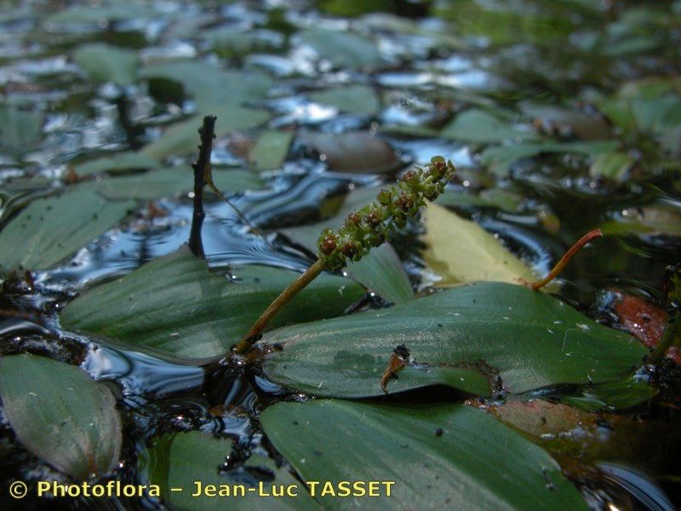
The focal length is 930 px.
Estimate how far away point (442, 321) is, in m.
0.206
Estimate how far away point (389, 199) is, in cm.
18.7
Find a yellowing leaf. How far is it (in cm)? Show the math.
Position in the image: (466, 252)
Edge pixels: (426, 228), (531, 280)
Apparent size = √((531 - 426)² + (280 - 228)²) = 117 px
Actual size ≈ 3.3 cm
Depth = focal length · actual size / apparent size = 930 · 3.3 / 117 = 26.2 cm
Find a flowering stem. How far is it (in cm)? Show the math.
Position in the image: (361, 232)
Edge pixels: (231, 350), (448, 161)
Apparent size = √((448 - 231)² + (350 - 161)²) = 288 px
Actual size ≈ 5.8 cm
Depth = focal length · actual size / apparent size = 930 · 5.8 / 288 = 18.7 cm
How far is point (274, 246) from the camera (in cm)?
26.0
